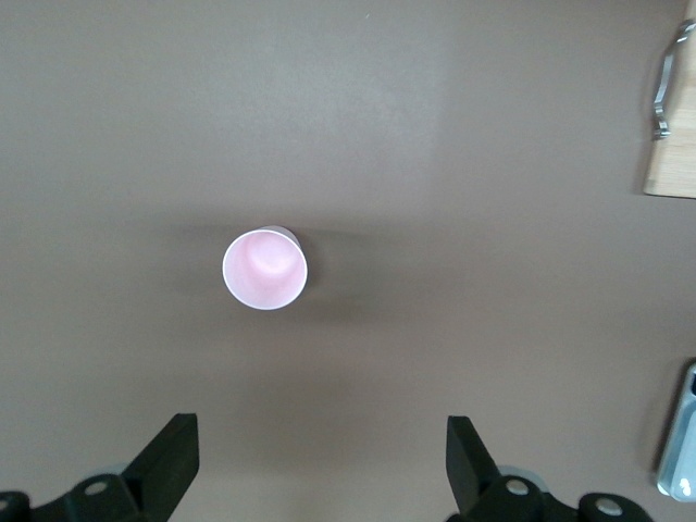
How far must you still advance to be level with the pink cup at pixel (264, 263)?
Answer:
300 millimetres.
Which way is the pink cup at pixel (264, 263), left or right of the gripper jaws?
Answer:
Left.
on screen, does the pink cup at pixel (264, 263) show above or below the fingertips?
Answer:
Above.
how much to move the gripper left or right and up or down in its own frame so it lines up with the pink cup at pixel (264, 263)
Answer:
Left by 85 millimetres / up by 38 millimetres.
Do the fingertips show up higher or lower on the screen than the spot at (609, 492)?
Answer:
Higher.
